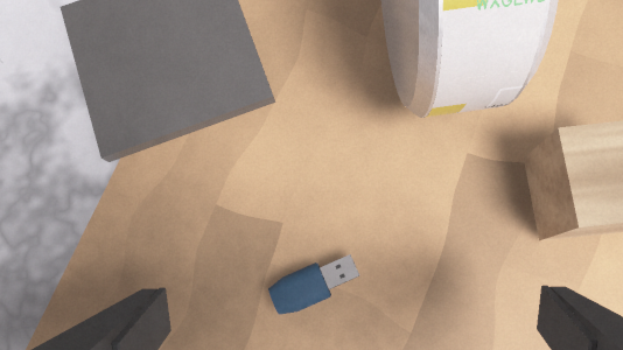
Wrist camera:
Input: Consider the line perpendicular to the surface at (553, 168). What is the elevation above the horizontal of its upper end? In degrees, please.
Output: approx. 0 deg
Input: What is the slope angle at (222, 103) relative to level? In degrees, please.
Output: approx. 0 deg
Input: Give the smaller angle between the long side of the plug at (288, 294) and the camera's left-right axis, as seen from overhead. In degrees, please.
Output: approx. 23 deg
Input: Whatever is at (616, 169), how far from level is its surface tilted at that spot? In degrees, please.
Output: approx. 0 deg
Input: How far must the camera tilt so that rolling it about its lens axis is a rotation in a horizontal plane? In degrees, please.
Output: approx. 16 deg
